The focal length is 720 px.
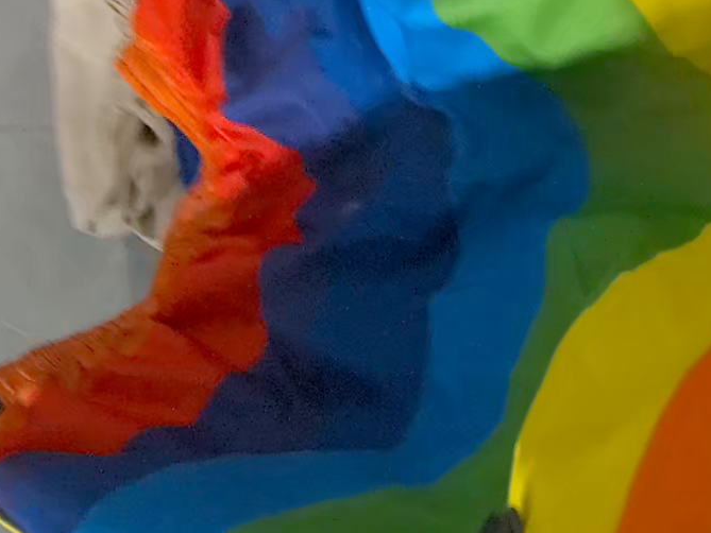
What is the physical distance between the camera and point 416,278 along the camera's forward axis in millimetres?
337

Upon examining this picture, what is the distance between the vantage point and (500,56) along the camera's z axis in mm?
270

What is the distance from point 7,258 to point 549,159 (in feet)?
2.289

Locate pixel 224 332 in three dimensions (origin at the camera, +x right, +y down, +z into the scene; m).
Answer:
(-0.062, 0.029, 0.410)

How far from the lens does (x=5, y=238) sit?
84.0cm

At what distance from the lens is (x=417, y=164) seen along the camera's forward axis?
1.118 ft

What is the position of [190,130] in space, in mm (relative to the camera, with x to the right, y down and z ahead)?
(-101, -86, 497)

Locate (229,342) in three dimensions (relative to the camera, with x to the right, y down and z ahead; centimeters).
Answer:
(-5.9, 3.3, 40.3)

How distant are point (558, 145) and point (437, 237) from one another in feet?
0.262

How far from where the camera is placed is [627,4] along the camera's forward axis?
8.77 inches

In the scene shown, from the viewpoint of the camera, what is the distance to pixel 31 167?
84.9 cm

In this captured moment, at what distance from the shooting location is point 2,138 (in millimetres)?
837

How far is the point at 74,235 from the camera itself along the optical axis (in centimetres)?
87.0

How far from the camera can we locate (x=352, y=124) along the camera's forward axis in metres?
0.382
